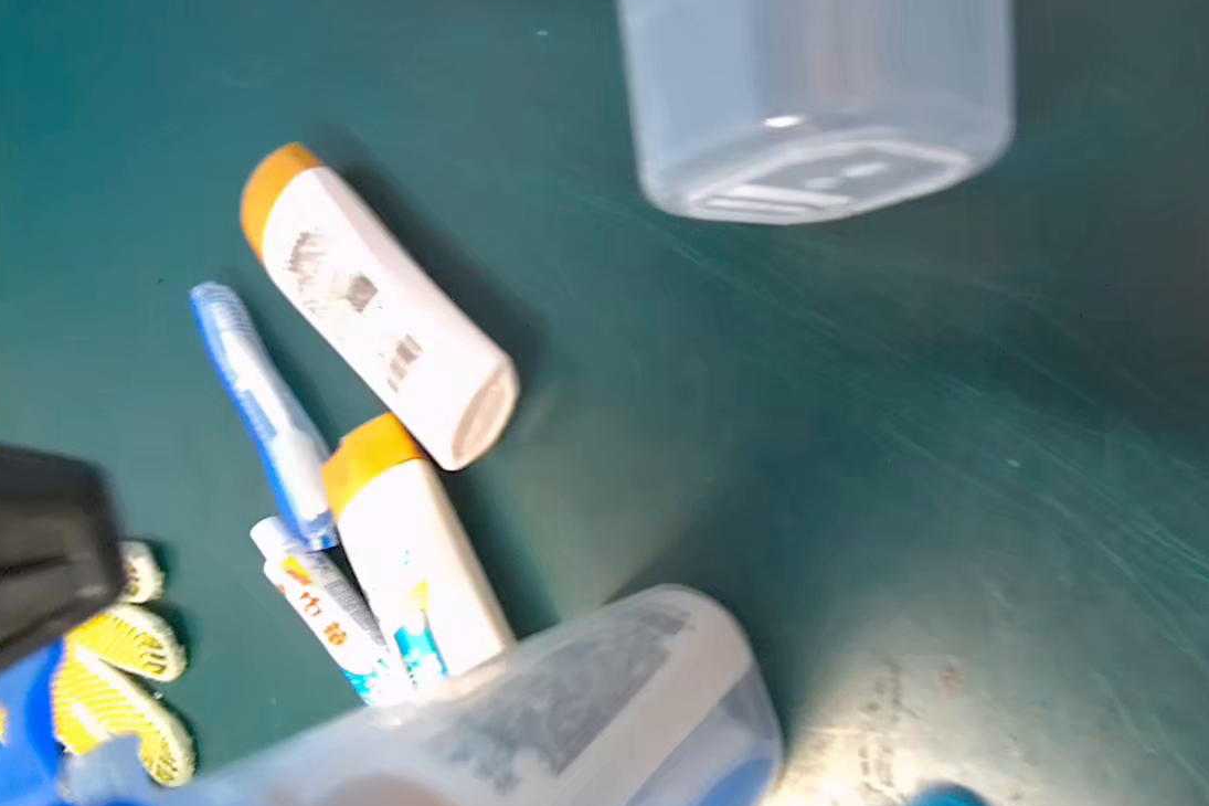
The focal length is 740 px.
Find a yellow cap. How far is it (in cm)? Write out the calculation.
Position in the image: (290, 159)
Endpoints: (244, 232), (302, 146)
Span in pixels = sqrt((302 - 244)^2 + (232 - 146)^2) = 104 px
Physical span ≈ 3.5 cm
Distance from the camera = focal length * physical span / span in pixels = 740 * 3.5 / 104 = 24.9 cm
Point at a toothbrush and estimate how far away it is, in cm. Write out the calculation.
Position in the image: (275, 416)
Endpoints: (213, 282), (332, 546)
Span in pixels = sqrt((332 - 213)^2 + (546 - 282)^2) = 290 px
Physical span ≈ 11.0 cm
Distance from the camera = focal length * physical span / span in pixels = 740 * 11.0 / 290 = 28.1 cm
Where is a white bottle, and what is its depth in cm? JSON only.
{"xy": [437, 370], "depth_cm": 21.8}
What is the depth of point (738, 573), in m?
0.208
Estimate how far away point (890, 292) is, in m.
0.184
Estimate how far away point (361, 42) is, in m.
0.256
